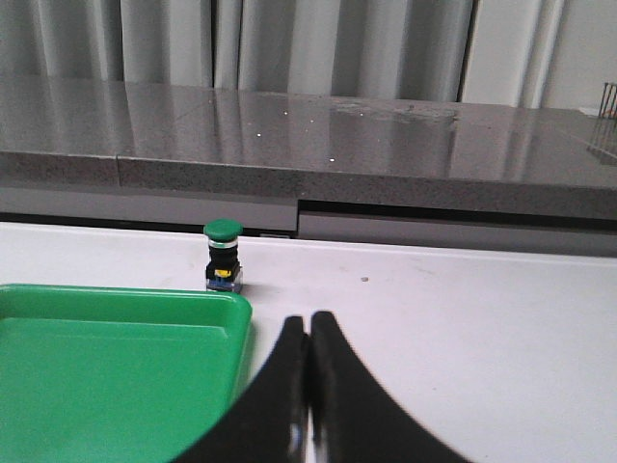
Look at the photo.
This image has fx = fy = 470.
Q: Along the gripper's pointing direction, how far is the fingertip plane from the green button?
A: ~13in
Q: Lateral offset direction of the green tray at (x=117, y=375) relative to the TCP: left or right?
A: Left
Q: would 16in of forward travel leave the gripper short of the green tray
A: Nope
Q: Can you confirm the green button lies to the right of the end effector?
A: Nope
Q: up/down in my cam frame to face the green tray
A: Down
